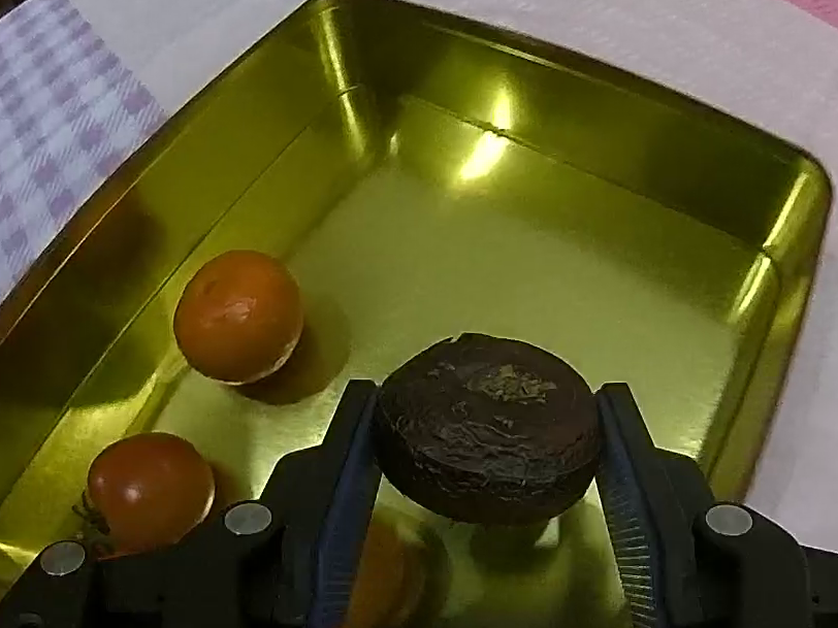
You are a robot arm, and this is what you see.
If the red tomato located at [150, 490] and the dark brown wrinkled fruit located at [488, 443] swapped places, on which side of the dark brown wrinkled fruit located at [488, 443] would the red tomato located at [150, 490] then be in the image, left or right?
Right
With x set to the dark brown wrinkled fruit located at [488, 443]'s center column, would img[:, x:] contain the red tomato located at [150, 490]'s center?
No
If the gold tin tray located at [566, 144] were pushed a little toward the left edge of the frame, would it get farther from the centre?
No
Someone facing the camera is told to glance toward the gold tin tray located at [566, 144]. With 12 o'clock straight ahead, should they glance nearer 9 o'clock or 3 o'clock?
9 o'clock
